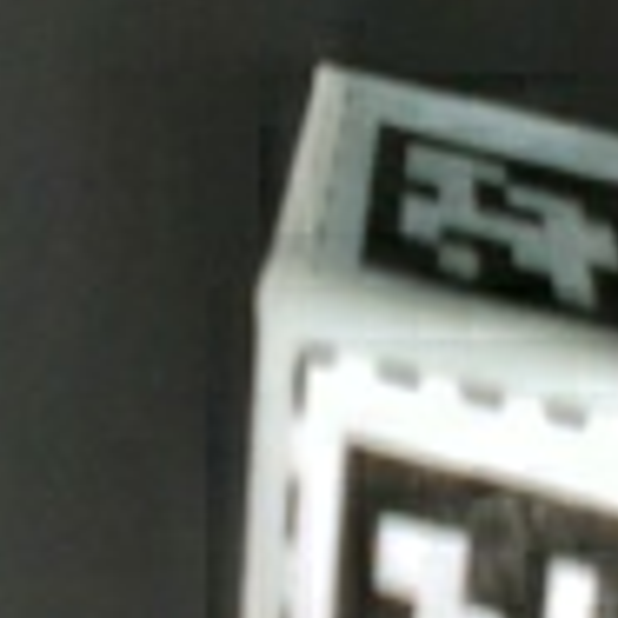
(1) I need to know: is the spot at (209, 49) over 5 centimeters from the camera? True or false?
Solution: True.
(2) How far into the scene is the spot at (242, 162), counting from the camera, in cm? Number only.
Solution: 11.1
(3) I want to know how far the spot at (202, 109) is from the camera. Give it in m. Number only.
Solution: 0.111
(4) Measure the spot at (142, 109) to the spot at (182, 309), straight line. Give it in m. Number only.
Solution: 0.013
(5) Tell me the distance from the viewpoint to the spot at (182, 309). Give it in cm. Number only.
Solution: 11.5
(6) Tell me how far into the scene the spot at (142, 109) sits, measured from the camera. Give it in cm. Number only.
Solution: 11.1
